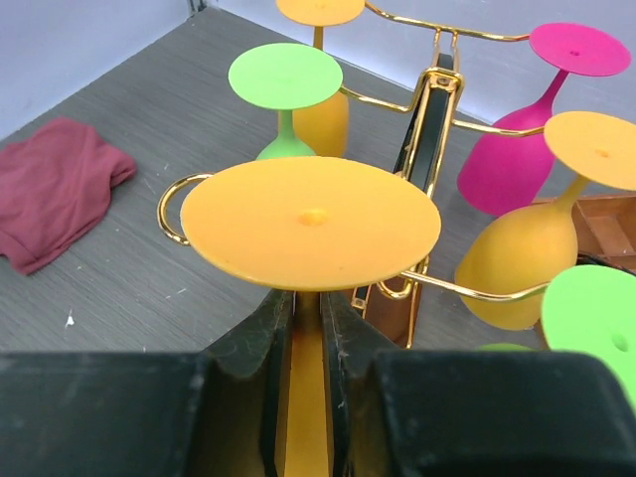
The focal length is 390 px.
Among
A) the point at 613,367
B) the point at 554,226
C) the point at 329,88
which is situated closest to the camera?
the point at 613,367

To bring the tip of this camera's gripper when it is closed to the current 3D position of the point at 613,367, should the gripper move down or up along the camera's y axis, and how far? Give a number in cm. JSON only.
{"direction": "down", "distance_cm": 3.4}

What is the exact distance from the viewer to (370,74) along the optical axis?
2.295ft

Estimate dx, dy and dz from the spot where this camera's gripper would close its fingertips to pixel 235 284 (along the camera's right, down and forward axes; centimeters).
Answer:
(-9.3, 3.3, 32.8)

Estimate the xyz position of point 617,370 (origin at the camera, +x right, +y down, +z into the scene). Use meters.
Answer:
(0.127, 0.053, 0.161)

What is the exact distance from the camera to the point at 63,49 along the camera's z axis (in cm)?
65.8

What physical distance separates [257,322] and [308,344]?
0.092 ft

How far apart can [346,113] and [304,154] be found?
0.433ft

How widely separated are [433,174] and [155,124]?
0.535 m

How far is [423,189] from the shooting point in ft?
0.689

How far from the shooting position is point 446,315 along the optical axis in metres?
0.463

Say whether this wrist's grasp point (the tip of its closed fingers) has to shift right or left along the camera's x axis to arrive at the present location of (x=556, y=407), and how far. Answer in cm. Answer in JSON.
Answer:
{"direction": "right", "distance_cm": 2.2}

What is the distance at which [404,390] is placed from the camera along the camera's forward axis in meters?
0.033

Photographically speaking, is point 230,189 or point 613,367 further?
point 613,367

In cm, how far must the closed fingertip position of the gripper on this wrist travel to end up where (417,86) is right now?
16.0

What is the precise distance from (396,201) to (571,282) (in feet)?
0.384

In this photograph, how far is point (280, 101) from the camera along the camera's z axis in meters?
0.241

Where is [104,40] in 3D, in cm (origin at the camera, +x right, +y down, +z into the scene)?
(-38.3, -37.3, 71.1)

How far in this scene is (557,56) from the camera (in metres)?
0.302

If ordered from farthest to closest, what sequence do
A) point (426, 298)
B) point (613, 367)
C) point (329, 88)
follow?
point (426, 298) > point (329, 88) > point (613, 367)

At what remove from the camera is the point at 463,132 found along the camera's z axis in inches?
24.67

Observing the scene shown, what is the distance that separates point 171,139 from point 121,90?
0.507 feet

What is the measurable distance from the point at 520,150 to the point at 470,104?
33.9cm

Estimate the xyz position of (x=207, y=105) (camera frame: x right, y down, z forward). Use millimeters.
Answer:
(-174, -227, 642)

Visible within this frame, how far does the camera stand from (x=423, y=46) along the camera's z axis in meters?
0.632

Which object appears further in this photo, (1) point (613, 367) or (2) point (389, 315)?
(2) point (389, 315)
